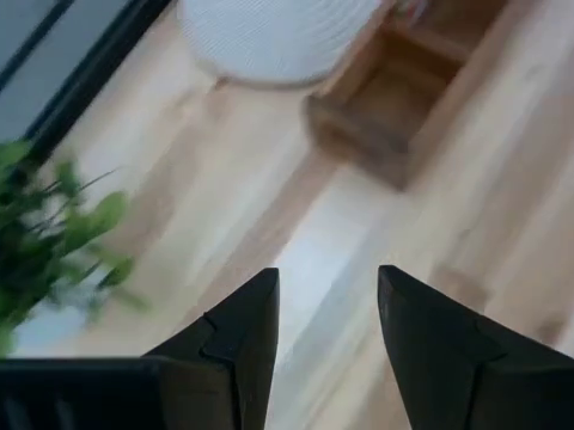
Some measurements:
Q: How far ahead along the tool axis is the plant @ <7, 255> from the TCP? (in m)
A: About 0.091m.
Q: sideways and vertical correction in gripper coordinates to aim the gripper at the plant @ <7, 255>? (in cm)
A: Move the gripper 16.6cm to the left and 3.4cm down.
